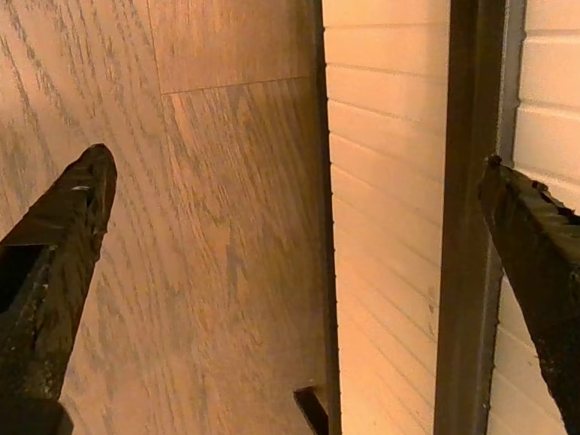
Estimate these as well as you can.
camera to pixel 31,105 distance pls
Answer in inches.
13.3 in
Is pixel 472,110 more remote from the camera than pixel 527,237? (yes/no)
Yes
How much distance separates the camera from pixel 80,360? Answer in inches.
16.6 in
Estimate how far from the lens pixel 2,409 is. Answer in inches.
2.2 in
